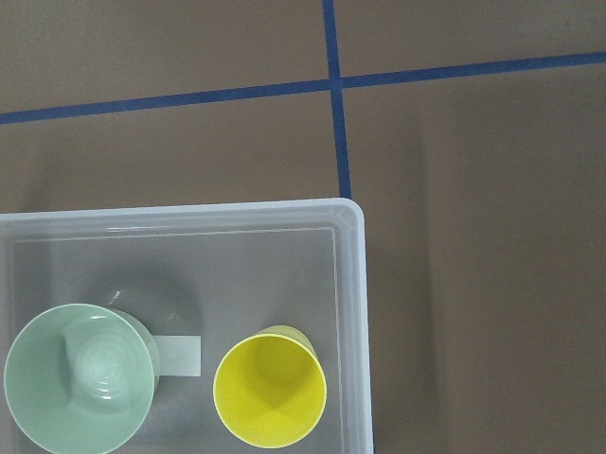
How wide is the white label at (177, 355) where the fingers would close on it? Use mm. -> roughly 36 mm
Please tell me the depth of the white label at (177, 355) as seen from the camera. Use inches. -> roughly 15.0 in
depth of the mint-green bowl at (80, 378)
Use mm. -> roughly 376 mm
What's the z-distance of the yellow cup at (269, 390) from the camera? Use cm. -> roughly 36.2 cm
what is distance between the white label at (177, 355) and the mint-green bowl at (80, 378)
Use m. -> roughly 0.083 m
